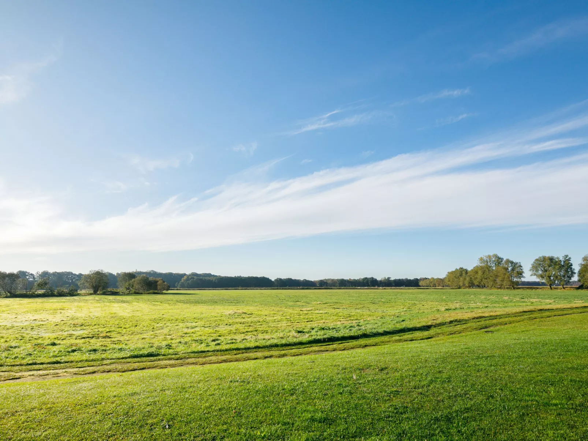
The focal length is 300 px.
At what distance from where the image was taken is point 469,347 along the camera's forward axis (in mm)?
19672

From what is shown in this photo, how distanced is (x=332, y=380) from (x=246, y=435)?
5617 millimetres

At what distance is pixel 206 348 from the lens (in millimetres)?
25266

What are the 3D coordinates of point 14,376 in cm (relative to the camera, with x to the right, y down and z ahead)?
(-1682, 937, 1803)

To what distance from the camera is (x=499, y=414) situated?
998cm

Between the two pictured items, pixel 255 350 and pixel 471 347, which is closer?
pixel 471 347

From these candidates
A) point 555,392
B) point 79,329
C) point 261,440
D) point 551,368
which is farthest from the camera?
point 79,329

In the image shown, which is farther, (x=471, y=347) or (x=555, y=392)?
(x=471, y=347)

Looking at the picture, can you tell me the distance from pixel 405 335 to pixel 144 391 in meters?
25.1

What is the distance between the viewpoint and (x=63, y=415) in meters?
10.4

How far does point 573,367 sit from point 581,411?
5.34m

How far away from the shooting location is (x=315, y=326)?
36.0 metres

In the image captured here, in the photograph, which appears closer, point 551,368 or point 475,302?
point 551,368

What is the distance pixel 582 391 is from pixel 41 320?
5818 cm

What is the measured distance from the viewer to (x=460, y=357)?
16953 mm

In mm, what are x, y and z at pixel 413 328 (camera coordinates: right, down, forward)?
(13273, 11996, 33219)

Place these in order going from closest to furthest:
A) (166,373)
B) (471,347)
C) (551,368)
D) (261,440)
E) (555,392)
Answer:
(261,440) < (555,392) < (551,368) < (166,373) < (471,347)

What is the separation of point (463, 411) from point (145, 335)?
3145cm

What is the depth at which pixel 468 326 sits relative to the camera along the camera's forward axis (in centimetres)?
3328

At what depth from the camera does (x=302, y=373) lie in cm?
1512

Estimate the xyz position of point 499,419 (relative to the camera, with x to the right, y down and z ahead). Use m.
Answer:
(6.64, 6.44, 9.68)

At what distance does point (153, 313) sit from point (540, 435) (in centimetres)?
5909

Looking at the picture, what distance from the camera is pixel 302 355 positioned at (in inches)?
867
